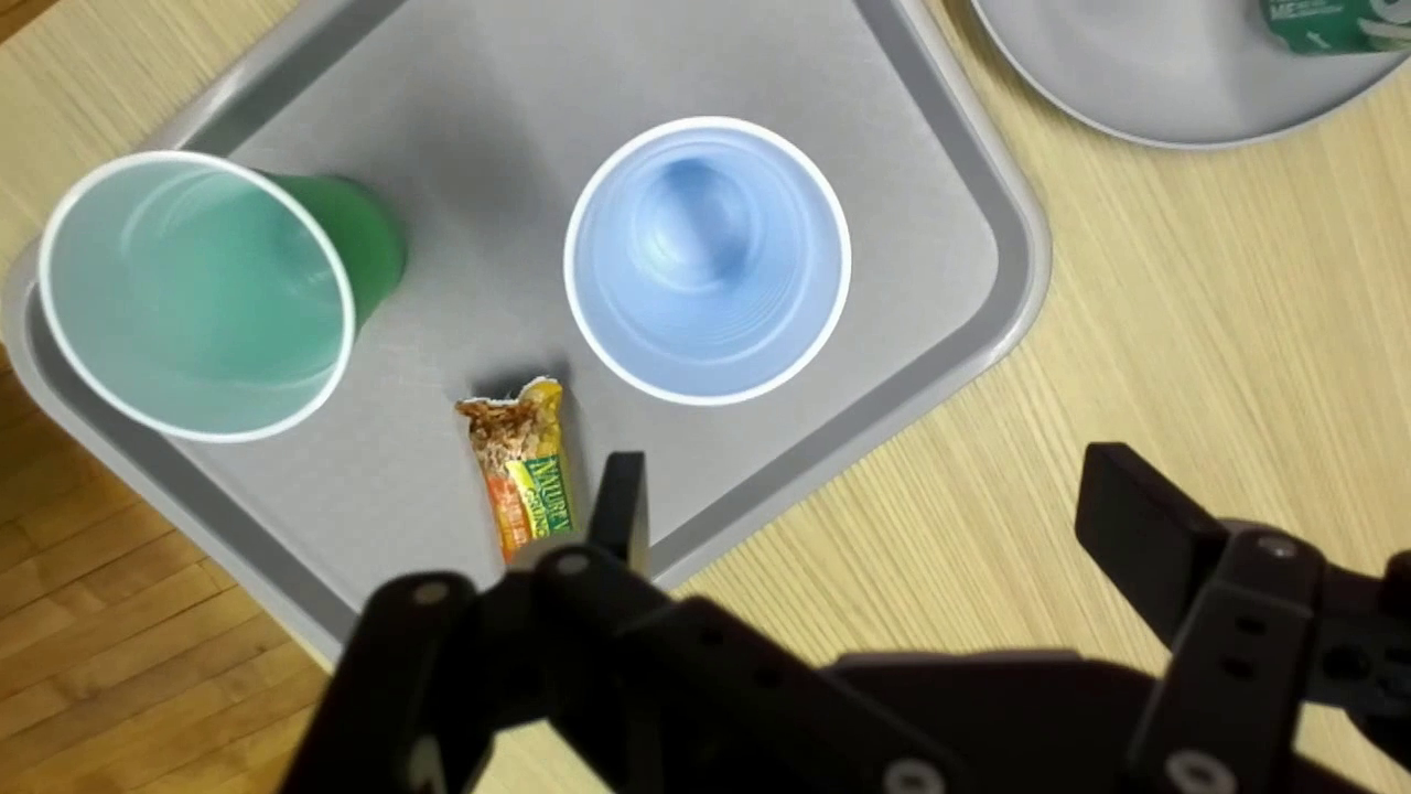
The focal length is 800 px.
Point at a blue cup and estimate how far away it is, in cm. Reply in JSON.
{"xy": [707, 260], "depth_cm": 37.7}
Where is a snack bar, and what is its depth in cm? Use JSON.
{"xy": [525, 473], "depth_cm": 37.6}
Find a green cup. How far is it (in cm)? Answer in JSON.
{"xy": [209, 294], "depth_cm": 31.3}
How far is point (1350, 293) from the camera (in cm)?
41.2
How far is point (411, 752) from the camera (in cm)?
8.0
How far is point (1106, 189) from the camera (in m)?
0.384
